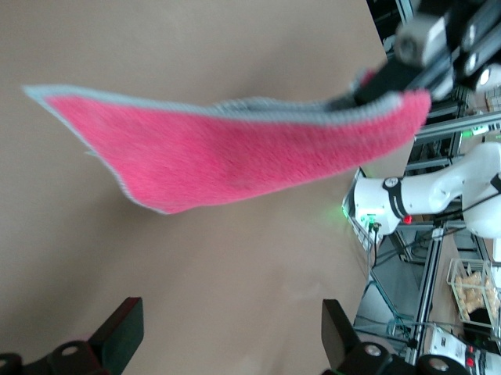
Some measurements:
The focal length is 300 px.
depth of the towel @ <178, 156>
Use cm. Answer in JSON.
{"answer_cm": 26.0}
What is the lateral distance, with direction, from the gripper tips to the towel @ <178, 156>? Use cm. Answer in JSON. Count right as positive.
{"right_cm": -5.4}
